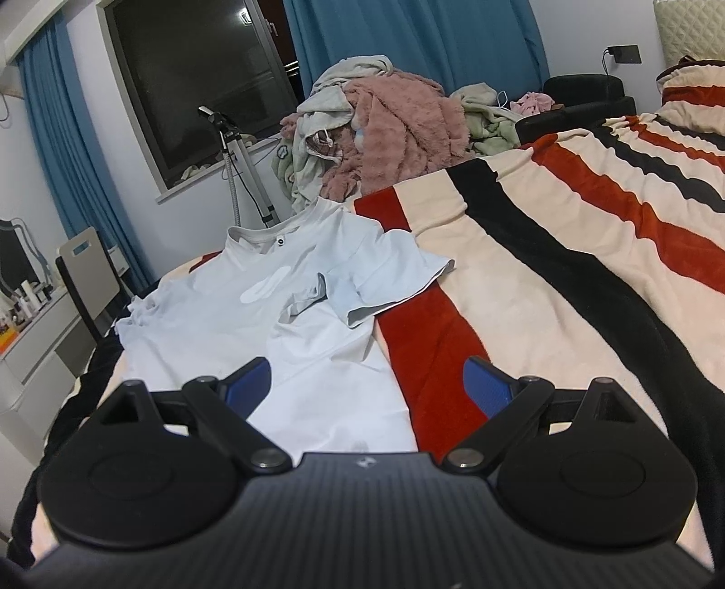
Depth to the spot at pixel (563, 55), please. Tell me briefly. Answer: Looks like 1.33 metres.
Please report how much more distance separates the camera from the spot at pixel (558, 88) than from the spot at pixel (600, 75). Tell me briefly. Answer: Just about 0.30 metres.
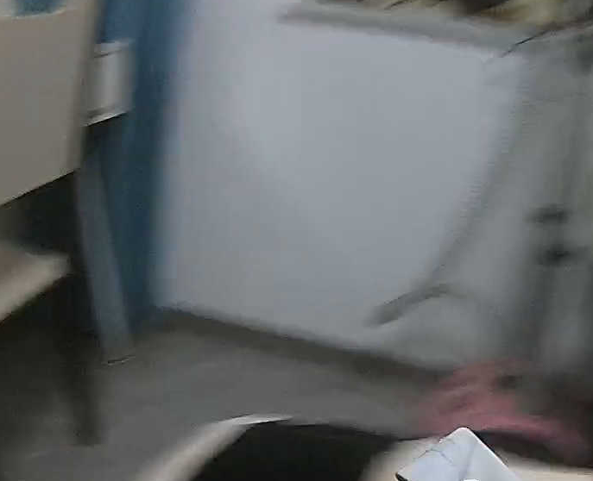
Depth to the spot at pixel (337, 412), please. Tell me briefly. Answer: Looks like 1.35 metres.
Please report how much more distance separates the camera from the spot at pixel (299, 273) than from the spot at pixel (538, 127). Tell me briefly. Answer: Just about 0.38 metres.
